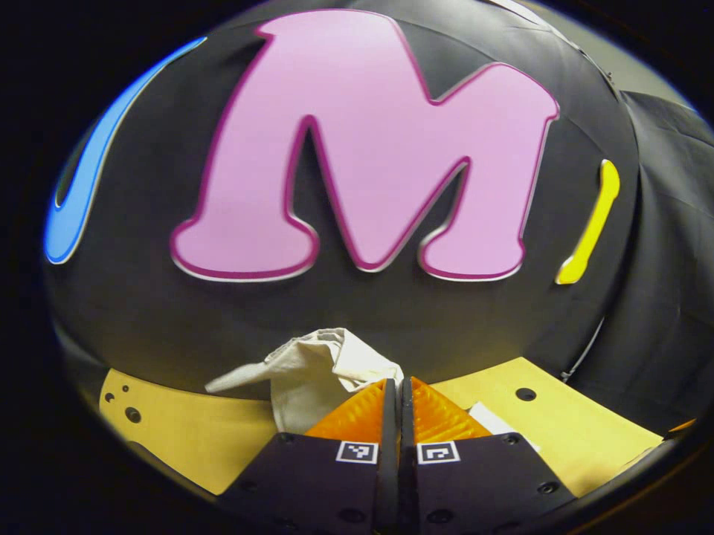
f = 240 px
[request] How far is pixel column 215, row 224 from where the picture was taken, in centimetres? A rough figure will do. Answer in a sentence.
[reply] The camera is separated from pixel column 215, row 224 by 16 centimetres.
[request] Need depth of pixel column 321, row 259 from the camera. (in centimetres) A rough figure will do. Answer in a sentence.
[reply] Pixel column 321, row 259 appears at a camera distance of 20 centimetres.
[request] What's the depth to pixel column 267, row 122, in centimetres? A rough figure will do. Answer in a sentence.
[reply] From the viewpoint of this photo, pixel column 267, row 122 is 13 centimetres away.
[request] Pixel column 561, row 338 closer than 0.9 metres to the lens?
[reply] Yes
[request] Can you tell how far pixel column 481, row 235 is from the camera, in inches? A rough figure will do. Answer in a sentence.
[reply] Pixel column 481, row 235 lies at roughly 9 inches from the camera.
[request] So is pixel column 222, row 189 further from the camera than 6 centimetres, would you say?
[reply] Yes
